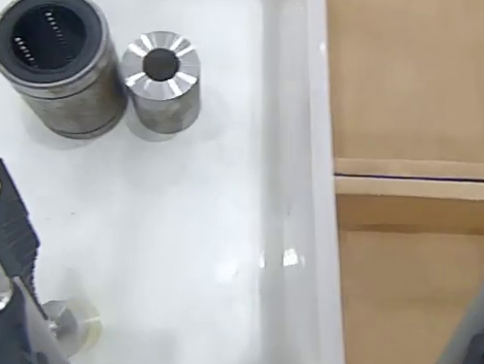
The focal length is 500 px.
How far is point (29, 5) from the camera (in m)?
0.228
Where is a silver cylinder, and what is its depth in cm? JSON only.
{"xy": [162, 85], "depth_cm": 24.1}
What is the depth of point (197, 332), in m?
0.252
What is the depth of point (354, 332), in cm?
25.8
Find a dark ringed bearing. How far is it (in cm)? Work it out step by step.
Position in the image: (56, 76)
Edge pixels: (21, 98), (108, 28)
Size in the image = sqrt((108 - 21)**2 + (98 - 28)**2) = 112 px
Physical size ~ 4.9 cm
Distance = focal length * physical size / size in the image = 500 * 4.9 / 112 = 21.9 cm
